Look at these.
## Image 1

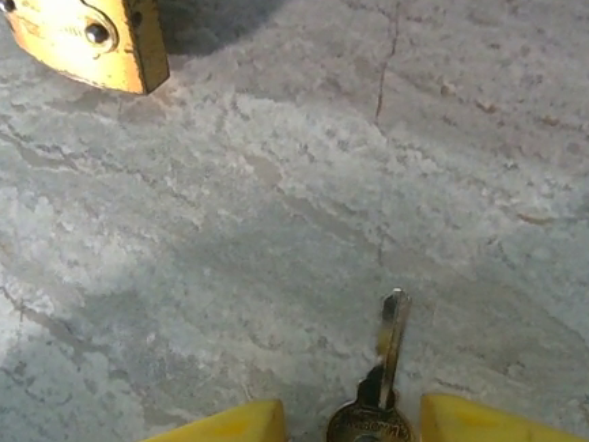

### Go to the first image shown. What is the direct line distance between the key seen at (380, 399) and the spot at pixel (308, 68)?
0.061 m

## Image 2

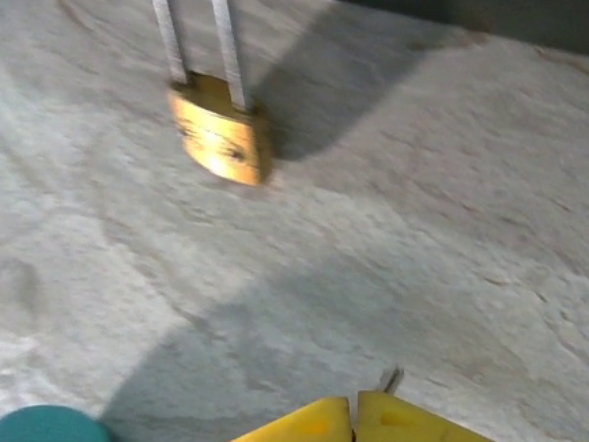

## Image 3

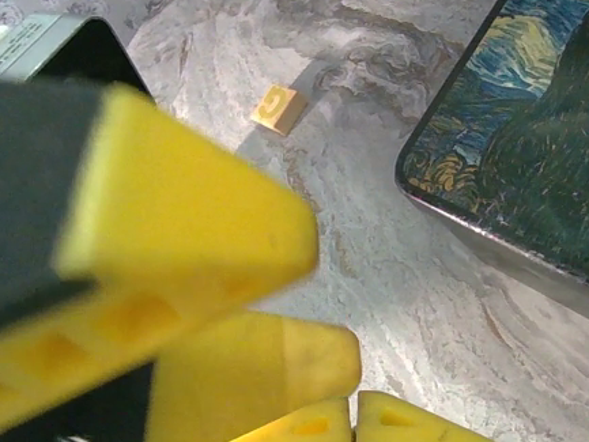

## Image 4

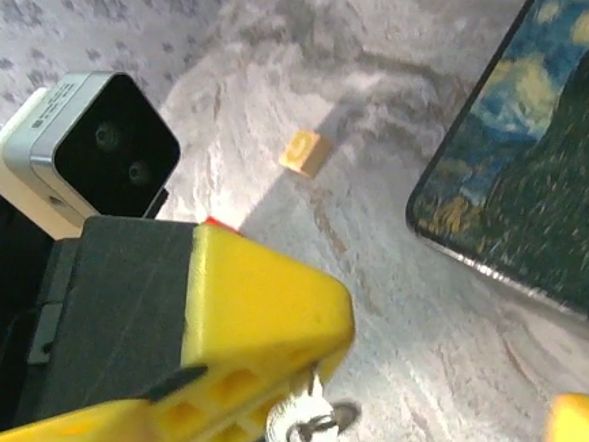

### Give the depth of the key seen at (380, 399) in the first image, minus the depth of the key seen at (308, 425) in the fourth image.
-0.023 m

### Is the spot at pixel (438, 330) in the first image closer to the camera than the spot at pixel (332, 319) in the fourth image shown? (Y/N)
Y

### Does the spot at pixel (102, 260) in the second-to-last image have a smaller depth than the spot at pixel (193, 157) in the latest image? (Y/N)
Y

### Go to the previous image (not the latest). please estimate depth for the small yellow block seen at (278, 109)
0.372 m

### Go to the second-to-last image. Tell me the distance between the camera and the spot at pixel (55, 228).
0.072 m

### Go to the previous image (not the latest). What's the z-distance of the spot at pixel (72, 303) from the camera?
0.069 m

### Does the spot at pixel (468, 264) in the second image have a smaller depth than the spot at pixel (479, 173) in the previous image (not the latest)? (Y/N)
Y

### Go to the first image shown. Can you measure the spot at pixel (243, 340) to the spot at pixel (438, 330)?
0.036 m

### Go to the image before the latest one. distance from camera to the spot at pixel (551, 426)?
0.209 m

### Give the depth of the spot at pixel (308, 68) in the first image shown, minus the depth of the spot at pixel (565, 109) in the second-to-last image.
-0.070 m

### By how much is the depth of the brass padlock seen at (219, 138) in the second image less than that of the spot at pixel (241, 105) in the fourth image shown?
0.359 m

